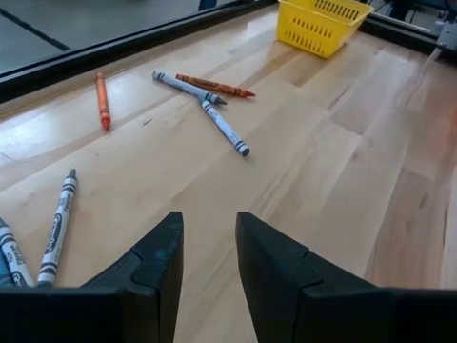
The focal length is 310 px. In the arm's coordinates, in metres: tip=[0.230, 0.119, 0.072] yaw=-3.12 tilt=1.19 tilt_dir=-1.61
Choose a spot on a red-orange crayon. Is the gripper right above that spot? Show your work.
Red-orange crayon: at (217, 87)
Where the gripper would land: (183, 325)
Offset right in the picture ≈ 0.036 m
Offset up in the picture ≈ 0.254 m
Picture right, in the arm's axes = (cos(yaw), sin(yaw)) = (cos(-3.12), sin(-3.12)) = (-1.000, -0.022)
Picture up, in the arm's axes = (-sin(yaw), cos(yaw)) = (0.022, -1.000)
Move = offset right × picture right + offset up × picture up = 0.036 × (-1.000, -0.022) + 0.254 × (0.022, -1.000) = (-0.030, -0.255) m
Target = tip + move = (0.230, 0.119) + (-0.030, -0.255) = (0.200, -0.136) m
Length of the move = √((-0.030)² + (-0.255)²) = 0.257 m
Lined up (within 0.02 m)? 0.257 ≥ 0.02, so no
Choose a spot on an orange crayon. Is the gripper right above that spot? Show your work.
Orange crayon: at (101, 89)
Where the gripper would land: (183, 325)
Offset right in the picture ≈ -0.085 m
Offset up in the picture ≈ 0.217 m
Picture right, in the arm's axes = (cos(yaw), sin(yaw)) = (cos(-3.12), sin(-3.12)) = (-1.000, -0.022)
Picture up, in the arm's axes = (-sin(yaw), cos(yaw)) = (0.022, -1.000)
Move = offset right × picture right + offset up × picture up = -0.085 × (-1.000, -0.022) + 0.217 × (0.022, -1.000) = (0.090, -0.215) m
Target = tip + move = (0.230, 0.119) + (0.090, -0.215) = (0.320, -0.096) m
Length of the move = √(0.090² + (-0.215)²) = 0.233 m
Lined up (within 0.02 m)? 0.233 ≥ 0.02, so no
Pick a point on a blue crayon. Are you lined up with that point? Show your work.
Blue crayon: at (2, 277)
Where the gripper would land: (183, 325)
Offset right in the picture ≈ -0.100 m
Offset up in the picture ≈ 0.016 m
Picture right, in the arm's axes = (cos(yaw), sin(yaw)) = (cos(-3.12), sin(-3.12)) = (-1.000, -0.022)
Picture up, in the arm's axes = (-sin(yaw), cos(yaw)) = (0.022, -1.000)
Move = offset right × picture right + offset up × picture up = -0.100 × (-1.000, -0.022) + 0.016 × (0.022, -1.000) = (0.100, -0.014) m
Target = tip + move = (0.230, 0.119) + (0.100, -0.014) = (0.330, 0.105) m
Length of the move = √(0.100² + (-0.014)²) = 0.101 m
Lined up (within 0.02 m)? 0.101 ≥ 0.02, so no
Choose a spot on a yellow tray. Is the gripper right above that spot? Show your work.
Yellow tray: at (319, 23)
Where the gripper would land: (183, 325)
Offset right in the picture ≈ 0.187 m
Offset up in the picture ≈ 0.398 m
Picture right, in the arm's axes = (cos(yaw), sin(yaw)) = (cos(-3.12), sin(-3.12)) = (-1.000, -0.022)
Picture up, in the arm's axes = (-sin(yaw), cos(yaw)) = (0.022, -1.000)
Move = offset right × picture right + offset up × picture up = 0.187 × (-1.000, -0.022) + 0.398 × (0.022, -1.000) = (-0.178, -0.402) m
Target = tip + move = (0.230, 0.119) + (-0.178, -0.402) = (0.052, -0.283) m
Length of the move = √((-0.178)² + (-0.402)²) = 0.440 m
Lined up (within 0.02 m)? 0.440 ≥ 0.02, so no
